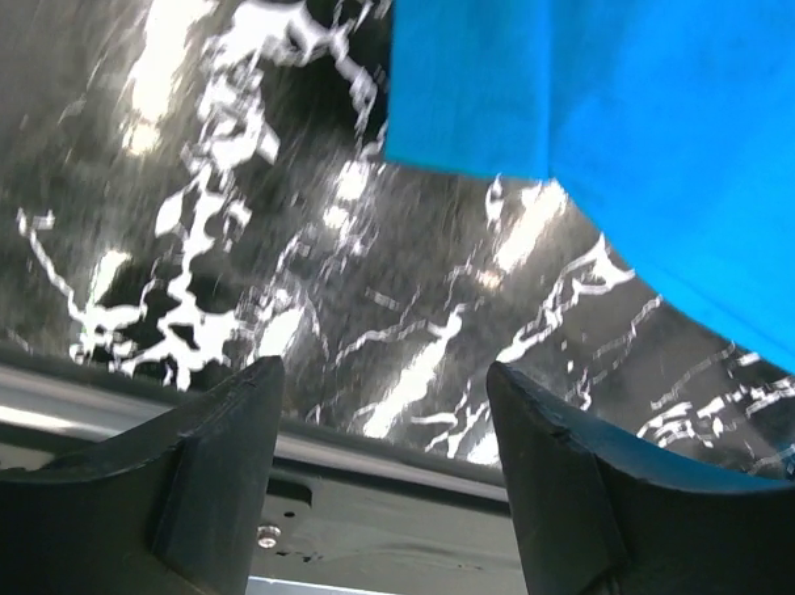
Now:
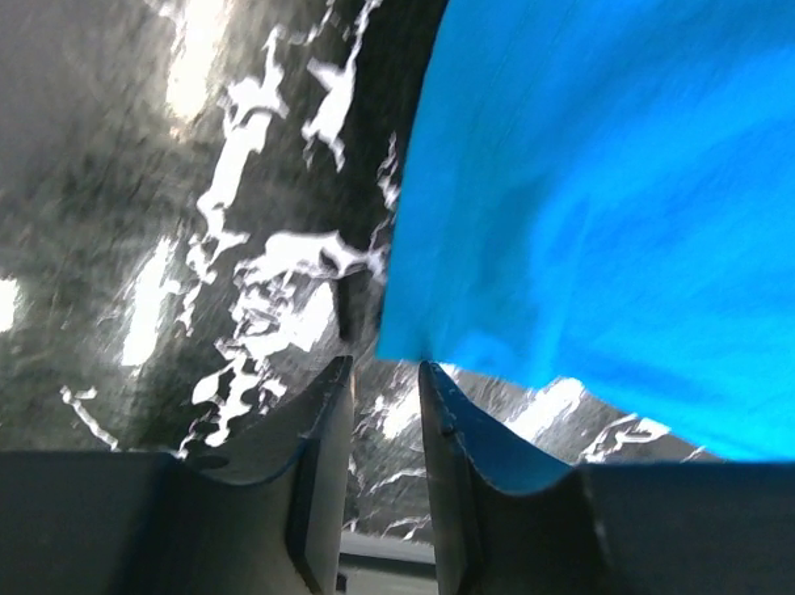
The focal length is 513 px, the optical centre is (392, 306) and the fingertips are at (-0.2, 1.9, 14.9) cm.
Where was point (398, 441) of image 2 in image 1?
[362, 289]
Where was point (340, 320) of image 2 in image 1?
[305, 121]
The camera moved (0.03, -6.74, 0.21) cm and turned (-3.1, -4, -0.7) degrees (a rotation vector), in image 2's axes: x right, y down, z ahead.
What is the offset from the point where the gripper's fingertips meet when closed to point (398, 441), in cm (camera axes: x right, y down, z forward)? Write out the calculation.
Match in image 1: (362, 289)
Lens distortion: small
Corrected for the turn = (362, 289) rotated by (3.1, 4, 0.7) degrees = (398, 261)
Parallax in y = 261 - 441 = -180 px
Pixels from centre = 261 - 306 = -45 px
Depth = (focal length * move down - pixels from centre * move ahead) / parallax = (513 * (-6.74) - (-45) * 0.21) / (-180) = (-3457.62 - (-9.45)) / (-180) = -3448.17 / (-180) = 19.2 cm
Right of the camera = (x - centre x) * depth / focal length = (398 - 392) * 19.2 / 513 = 0.2 cm
Down from the camera = (y - centre y) * depth / focal length = (441 - 306) * 19.2 / 513 = 5.1 cm
From the fingertips = (right, down, depth) - fingertips = (0.2, 5.1, 19.2) - (-0.2, 1.9, 14.9) = (0.4, 3.2, 4.3) cm
Between the fingers? no
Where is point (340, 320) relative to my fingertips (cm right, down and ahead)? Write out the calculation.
Match in image 1: (305, 121)
Lens distortion: small
Corrected for the turn = (305, 121) rotated by (3.1, 4, 0.7) degrees = (342, 90)
Parallax in y = 90 - 320 = -230 px
Pixels from centre = 90 - 306 = -216 px
Depth = (focal length * move down - pixels from centre * move ahead) / parallax = (513 * (-6.74) - (-216) * 0.21) / (-230) = (-3457.62 - (-45.36)) / (-230) = -3412.26 / (-230) = 14.8 cm
Right of the camera = (x - centre x) * depth / focal length = (340 - 392) * 14.8 / 513 = -1.5 cm
Down from the camera = (y - centre y) * depth / focal length = (320 - 306) * 14.8 / 513 = 0.4 cm
From the fingertips = (right, down, depth) - fingertips = (-1.5, 0.4, 14.8) - (-0.2, 1.9, 14.9) = (-1.3, -1.5, -0.1) cm
Between the fingers? maybe
